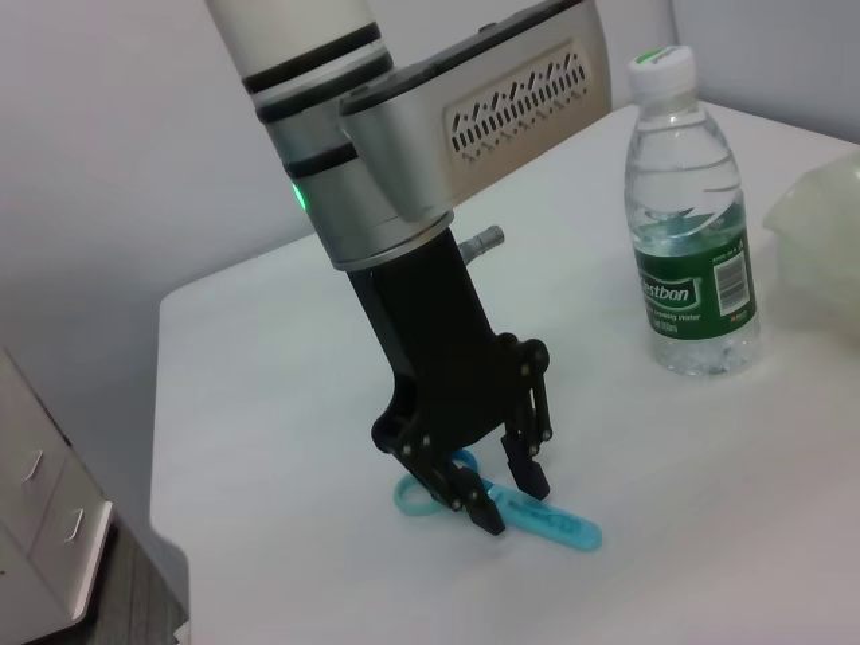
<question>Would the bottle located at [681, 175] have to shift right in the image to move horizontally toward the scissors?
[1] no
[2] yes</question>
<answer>[1] no</answer>
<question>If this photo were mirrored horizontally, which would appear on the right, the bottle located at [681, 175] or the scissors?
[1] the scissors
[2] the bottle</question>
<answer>[1] the scissors</answer>
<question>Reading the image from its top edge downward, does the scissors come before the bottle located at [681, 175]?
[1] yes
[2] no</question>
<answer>[2] no</answer>
